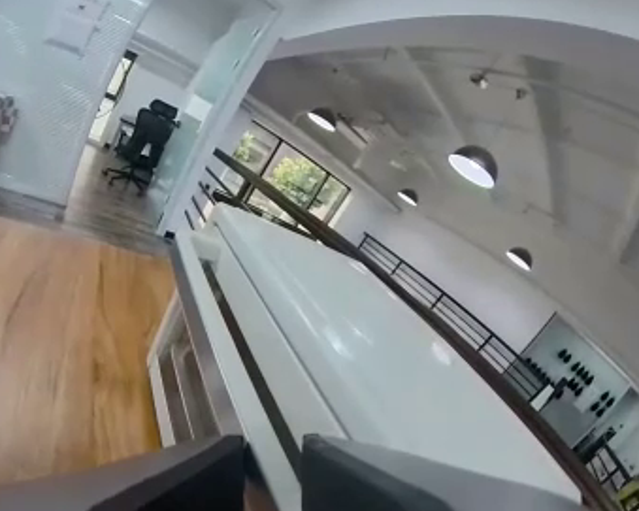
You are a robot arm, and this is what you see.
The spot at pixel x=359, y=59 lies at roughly four hundred thirty-three centimetres from the camera.
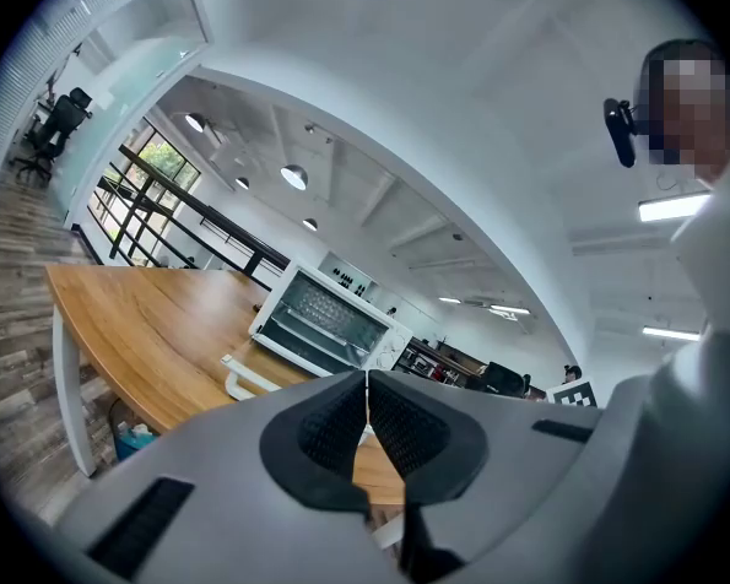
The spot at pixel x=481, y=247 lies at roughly one hundred sixty-seven centimetres from the camera.
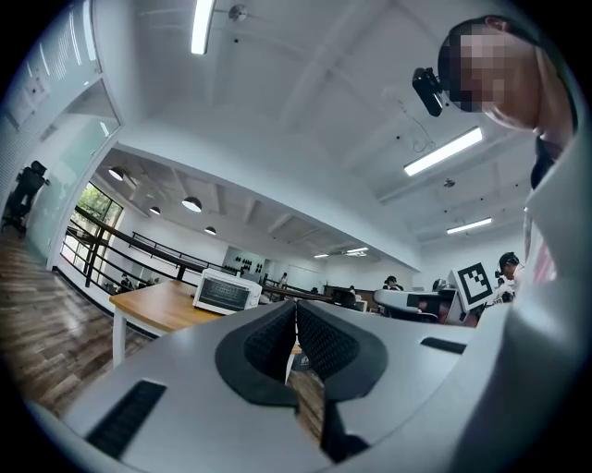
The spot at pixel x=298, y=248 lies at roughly seven hundred forty-four centimetres from the camera.
